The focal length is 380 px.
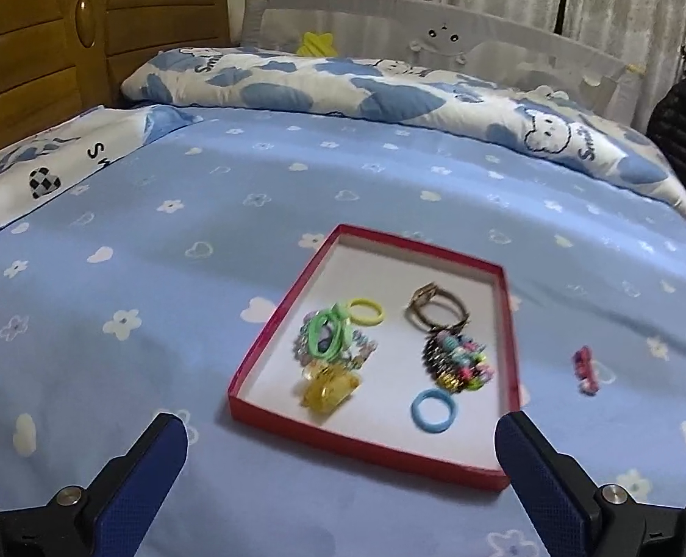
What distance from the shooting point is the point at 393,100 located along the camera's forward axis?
100.2 cm

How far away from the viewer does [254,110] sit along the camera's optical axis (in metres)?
1.020

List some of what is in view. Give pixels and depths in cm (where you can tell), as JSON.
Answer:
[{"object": "red-rimmed tray", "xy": [507, 345], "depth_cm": 33.9}, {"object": "watch", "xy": [437, 307], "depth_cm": 39.9}, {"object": "grey bed rail", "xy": [457, 28], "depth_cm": 133.3}, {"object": "pillow", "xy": [42, 172], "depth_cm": 55.2}, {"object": "beaded bracelet", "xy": [457, 364]}, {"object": "yellow clip", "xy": [329, 388], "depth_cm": 26.9}]

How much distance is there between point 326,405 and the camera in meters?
0.267

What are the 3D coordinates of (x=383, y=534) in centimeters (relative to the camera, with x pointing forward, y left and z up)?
(20.1, -2.6, -16.2)

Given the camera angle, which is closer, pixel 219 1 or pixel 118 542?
pixel 118 542

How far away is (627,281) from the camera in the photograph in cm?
50.0

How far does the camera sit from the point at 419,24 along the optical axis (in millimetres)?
1370

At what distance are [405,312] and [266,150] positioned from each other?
0.529 meters

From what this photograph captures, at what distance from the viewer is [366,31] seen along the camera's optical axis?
1.451m

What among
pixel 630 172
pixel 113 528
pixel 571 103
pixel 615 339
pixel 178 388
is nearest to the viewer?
pixel 113 528

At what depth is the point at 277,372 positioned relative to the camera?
0.303 meters

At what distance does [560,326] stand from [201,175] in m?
0.620

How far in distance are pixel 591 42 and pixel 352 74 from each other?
175.4 centimetres

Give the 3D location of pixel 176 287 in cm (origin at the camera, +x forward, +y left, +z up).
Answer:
(38.7, 18.1, -0.8)

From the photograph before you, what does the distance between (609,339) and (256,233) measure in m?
0.478

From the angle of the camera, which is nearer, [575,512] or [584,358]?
[575,512]

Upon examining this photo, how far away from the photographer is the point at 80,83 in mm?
854
